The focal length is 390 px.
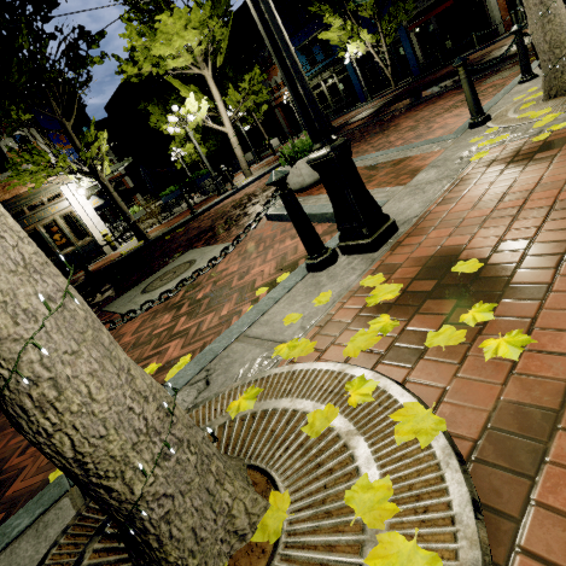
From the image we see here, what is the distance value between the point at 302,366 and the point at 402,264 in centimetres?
105

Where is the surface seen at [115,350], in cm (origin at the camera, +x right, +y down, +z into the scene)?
(-51, 20, 120)

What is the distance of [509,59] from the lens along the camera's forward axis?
33.9ft

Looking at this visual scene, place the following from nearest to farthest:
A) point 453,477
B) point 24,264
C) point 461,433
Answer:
point 24,264
point 453,477
point 461,433

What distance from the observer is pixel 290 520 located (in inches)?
53.2

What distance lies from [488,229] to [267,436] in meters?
1.86

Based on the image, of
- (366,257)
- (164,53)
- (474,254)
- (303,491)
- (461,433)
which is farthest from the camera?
(164,53)

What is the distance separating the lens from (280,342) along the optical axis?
248cm

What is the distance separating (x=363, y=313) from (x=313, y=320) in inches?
13.8

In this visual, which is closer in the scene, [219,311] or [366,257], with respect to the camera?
[366,257]

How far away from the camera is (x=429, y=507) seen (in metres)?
1.15

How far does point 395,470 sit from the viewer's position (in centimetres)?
131

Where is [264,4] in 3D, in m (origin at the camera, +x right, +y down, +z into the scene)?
(-0.12, -1.88, 2.50)

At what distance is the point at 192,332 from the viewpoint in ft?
12.6

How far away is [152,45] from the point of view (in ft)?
42.1

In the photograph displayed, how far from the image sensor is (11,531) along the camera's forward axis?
2.13m

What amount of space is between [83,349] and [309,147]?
600 centimetres

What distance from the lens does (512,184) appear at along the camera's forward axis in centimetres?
289

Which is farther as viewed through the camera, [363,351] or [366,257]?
[366,257]

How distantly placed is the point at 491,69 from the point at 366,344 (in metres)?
11.9

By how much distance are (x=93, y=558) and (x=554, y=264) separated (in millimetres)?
2423

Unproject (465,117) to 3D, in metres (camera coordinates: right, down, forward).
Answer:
(3.18, -2.89, 6.46)
